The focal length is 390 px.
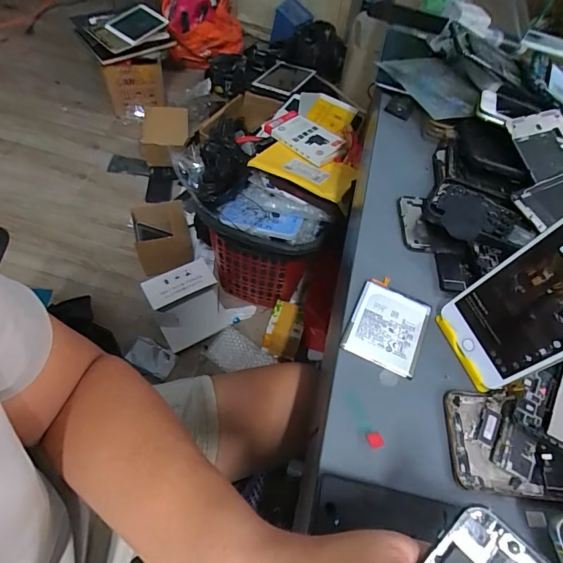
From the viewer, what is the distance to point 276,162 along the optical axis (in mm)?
878

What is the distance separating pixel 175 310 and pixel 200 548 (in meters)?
0.96

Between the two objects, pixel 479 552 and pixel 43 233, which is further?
pixel 43 233

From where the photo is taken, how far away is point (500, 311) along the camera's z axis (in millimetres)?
293

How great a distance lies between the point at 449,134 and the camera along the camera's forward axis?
451 millimetres

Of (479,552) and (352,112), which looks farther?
(352,112)

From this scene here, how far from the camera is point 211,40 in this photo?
1.59m

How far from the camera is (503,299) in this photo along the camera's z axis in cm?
29.0

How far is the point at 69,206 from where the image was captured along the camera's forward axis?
1.26 m

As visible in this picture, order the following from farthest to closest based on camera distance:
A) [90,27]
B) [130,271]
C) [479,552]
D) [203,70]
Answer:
[203,70]
[90,27]
[130,271]
[479,552]

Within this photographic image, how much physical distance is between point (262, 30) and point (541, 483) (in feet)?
6.96

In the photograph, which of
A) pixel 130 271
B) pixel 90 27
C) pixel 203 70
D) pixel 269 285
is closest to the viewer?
pixel 269 285

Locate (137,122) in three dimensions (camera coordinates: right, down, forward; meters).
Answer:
(-0.546, -0.604, 1.475)

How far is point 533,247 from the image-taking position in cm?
27.2

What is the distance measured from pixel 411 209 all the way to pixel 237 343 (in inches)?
29.10

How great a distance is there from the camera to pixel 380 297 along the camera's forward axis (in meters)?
0.34

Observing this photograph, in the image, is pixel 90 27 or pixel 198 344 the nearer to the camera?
pixel 198 344

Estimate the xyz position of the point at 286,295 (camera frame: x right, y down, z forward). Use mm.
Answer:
(14, 38, 1076)

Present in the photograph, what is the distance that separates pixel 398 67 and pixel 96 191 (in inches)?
44.19

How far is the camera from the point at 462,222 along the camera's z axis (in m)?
0.36

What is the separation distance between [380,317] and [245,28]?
1.98 m

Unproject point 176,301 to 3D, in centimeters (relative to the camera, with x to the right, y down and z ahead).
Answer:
(-27.6, 5.2, 102.6)

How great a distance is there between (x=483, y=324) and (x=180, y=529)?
0.25 meters
